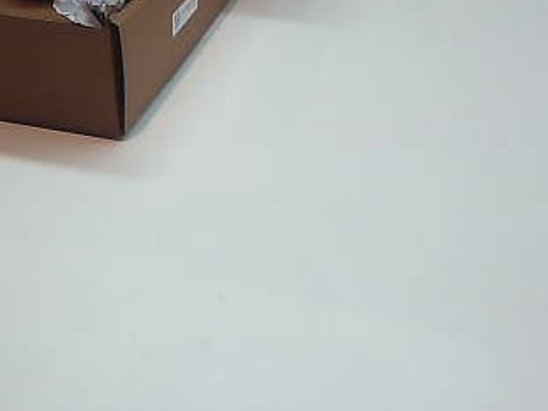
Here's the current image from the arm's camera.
Pixel (229, 129) is at a depth of 39.9 cm.
Pixel (392, 196) is at a depth of 36.0 cm.
Pixel (289, 193) is at a depth of 35.9 cm.
Pixel (332, 120) is at a depth of 41.0 cm.
